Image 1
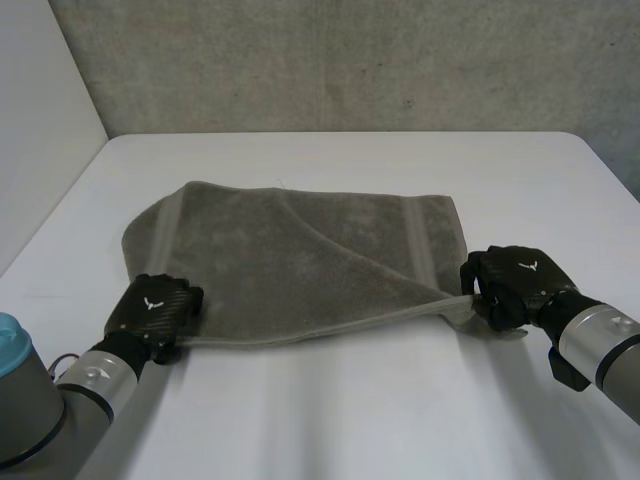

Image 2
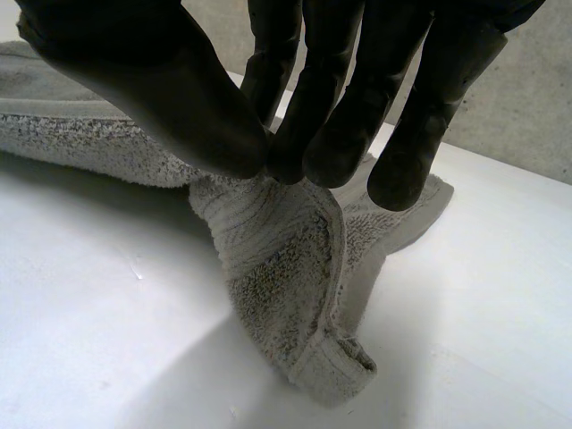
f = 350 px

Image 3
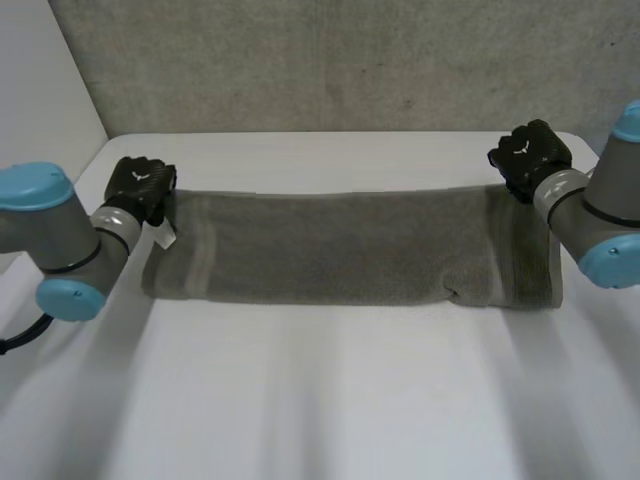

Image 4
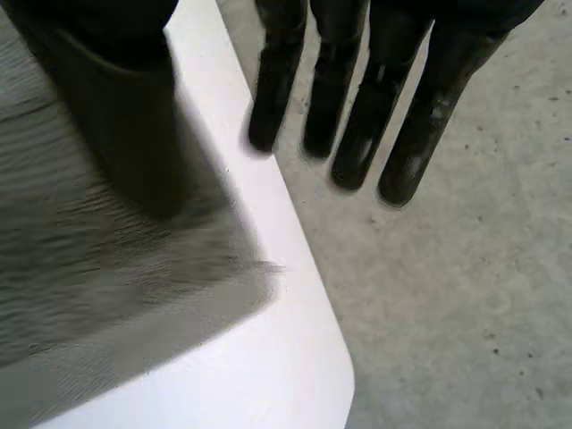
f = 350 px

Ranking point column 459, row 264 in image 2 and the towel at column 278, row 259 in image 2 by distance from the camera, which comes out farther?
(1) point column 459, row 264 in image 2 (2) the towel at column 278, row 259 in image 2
(1) point column 459, row 264 in image 2

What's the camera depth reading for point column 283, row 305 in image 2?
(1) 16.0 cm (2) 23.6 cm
(1) 16.0 cm

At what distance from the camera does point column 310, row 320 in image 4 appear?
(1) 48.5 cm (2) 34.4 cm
(1) 48.5 cm

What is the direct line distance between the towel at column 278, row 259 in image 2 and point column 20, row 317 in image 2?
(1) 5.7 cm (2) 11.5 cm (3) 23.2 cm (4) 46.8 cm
(2) 11.5 cm

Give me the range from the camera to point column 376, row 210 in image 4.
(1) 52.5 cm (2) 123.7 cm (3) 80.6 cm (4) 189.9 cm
(1) 52.5 cm

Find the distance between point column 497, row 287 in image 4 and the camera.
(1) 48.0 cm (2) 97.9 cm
(1) 48.0 cm

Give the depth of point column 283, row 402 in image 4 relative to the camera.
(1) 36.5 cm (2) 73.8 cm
(1) 36.5 cm

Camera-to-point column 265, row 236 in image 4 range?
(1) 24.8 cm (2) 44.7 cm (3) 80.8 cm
(2) 44.7 cm

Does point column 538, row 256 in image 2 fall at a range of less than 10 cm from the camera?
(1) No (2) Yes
(1) No

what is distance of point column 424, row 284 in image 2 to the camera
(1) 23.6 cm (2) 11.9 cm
(1) 23.6 cm

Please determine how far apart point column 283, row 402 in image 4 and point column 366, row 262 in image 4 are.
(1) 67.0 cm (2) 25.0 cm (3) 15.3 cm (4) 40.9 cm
(2) 25.0 cm

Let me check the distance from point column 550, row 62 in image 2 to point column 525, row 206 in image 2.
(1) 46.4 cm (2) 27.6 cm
(2) 27.6 cm

